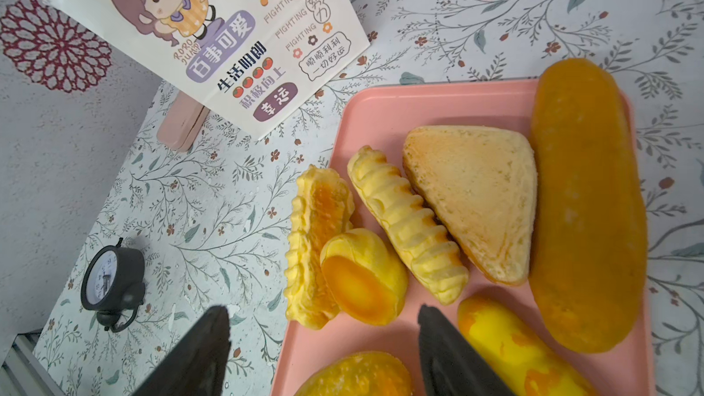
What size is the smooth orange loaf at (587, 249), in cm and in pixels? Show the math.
True size ≈ 19.3 cm
Opposite edges: (586, 352), (591, 62)
Size in pixels = √((591 - 586)² + (352 - 62)²) = 290 px
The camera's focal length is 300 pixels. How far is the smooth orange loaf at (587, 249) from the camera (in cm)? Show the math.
Distance from the camera = focal length · true size / size in pixels = 300 · 19.3 / 290 = 20.0 cm
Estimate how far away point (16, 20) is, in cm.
52.2
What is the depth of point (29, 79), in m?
0.540
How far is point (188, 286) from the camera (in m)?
0.404
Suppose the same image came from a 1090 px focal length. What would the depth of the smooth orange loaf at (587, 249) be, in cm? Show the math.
Distance from the camera = focal length · true size / size in pixels = 1090 · 19.3 / 290 = 72.5 cm
